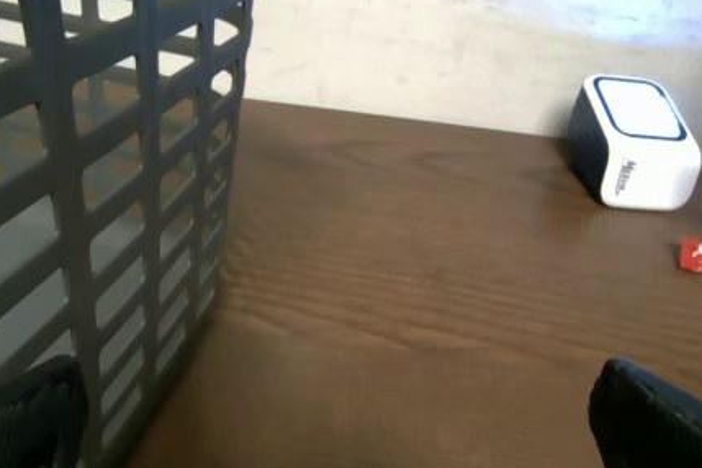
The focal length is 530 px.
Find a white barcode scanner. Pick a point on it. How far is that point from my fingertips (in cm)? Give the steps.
Where the fingertips would meet: pixel (328, 387), depth ≈ 9.5 cm
White barcode scanner: pixel (632, 143), depth ≈ 45.4 cm
Ahead = object depth − fingertip depth = 45.4 − 9.5 = 35.9 cm
Right of the fingertips ≈ 25.7 cm
Down from the fingertips ≈ -8.2 cm
Total distance = √(ahead² + right² + down²) = √(35.9² + 25.7² + (-8.2)²) = 44.9 cm
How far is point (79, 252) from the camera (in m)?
0.146
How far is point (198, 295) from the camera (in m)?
0.268
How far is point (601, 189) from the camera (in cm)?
47.4
